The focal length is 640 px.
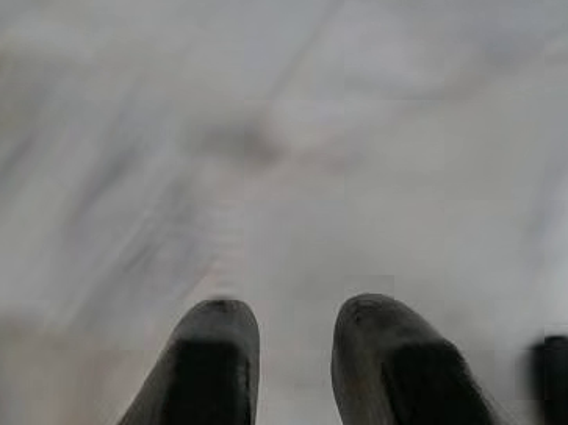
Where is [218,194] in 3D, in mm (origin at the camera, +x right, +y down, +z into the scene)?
(-82, -21, 793)

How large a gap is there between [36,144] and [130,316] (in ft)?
0.868

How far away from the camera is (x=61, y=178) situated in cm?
81.9

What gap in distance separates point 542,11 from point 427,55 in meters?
0.159

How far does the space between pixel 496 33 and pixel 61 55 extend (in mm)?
569

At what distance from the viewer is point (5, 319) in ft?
2.592

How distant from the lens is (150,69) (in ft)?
2.785

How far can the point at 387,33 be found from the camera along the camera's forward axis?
2.817 ft

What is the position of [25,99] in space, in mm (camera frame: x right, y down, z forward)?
(-342, -150, 844)

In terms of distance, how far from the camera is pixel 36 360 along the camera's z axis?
2.549ft

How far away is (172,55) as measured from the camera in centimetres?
85.2

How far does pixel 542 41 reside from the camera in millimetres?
857

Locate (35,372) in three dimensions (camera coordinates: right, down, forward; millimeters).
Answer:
(-314, 202, 775)

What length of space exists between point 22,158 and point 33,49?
0.151 m

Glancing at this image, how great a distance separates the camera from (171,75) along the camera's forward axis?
33.30 inches

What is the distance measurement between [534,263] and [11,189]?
65.3cm

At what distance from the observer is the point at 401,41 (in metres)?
0.856

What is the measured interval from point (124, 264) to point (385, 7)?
0.475 meters
